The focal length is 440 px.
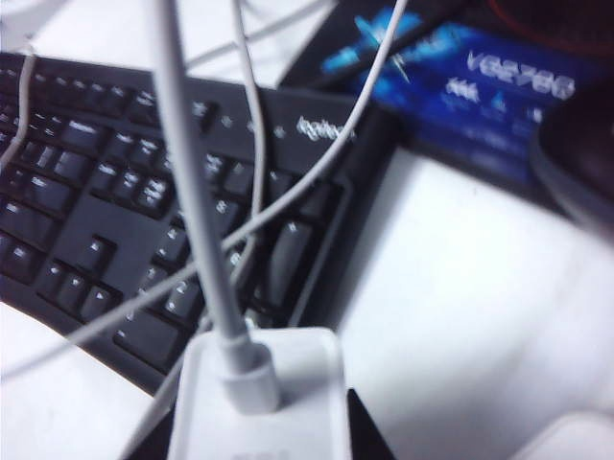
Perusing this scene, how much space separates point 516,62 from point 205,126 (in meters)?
0.143

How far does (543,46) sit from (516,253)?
0.090 m

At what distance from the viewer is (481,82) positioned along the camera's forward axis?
186 millimetres

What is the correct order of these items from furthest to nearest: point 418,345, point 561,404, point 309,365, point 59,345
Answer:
point 59,345 → point 418,345 → point 561,404 → point 309,365

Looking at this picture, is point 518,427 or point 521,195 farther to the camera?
point 521,195

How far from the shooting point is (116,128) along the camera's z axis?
0.794 feet

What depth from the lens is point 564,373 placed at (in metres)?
0.139

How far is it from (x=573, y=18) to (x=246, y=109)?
0.147 meters

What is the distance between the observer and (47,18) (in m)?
0.408

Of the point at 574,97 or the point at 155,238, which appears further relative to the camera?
the point at 155,238

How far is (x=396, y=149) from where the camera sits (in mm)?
199

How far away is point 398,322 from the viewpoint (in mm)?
167

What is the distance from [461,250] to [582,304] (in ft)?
0.141

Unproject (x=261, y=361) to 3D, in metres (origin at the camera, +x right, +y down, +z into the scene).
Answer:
(-0.009, 0.023, 0.074)

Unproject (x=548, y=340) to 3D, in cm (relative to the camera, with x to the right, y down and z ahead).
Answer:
(7.8, 3.7, 14.5)

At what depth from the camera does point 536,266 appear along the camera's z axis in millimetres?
156

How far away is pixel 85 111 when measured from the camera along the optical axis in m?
0.260

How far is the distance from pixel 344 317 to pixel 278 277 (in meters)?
0.032

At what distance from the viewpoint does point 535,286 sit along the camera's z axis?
154mm

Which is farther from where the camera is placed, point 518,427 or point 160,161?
point 160,161

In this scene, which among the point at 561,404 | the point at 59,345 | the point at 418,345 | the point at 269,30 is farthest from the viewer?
the point at 269,30

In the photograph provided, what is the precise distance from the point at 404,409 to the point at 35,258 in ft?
0.656

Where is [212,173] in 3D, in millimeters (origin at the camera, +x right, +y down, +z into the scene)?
(-46, -25, 201)
